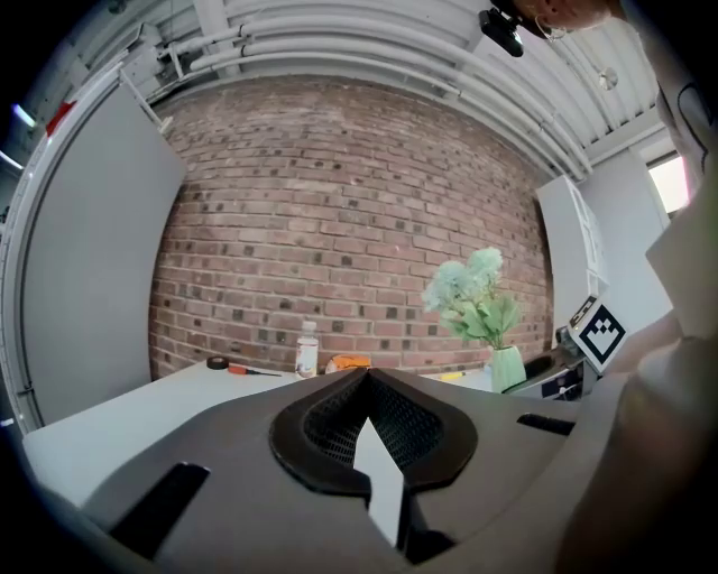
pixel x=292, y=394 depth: 73 mm
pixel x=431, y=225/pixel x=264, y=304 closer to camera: pixel x=264, y=304
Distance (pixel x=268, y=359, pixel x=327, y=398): 574 mm
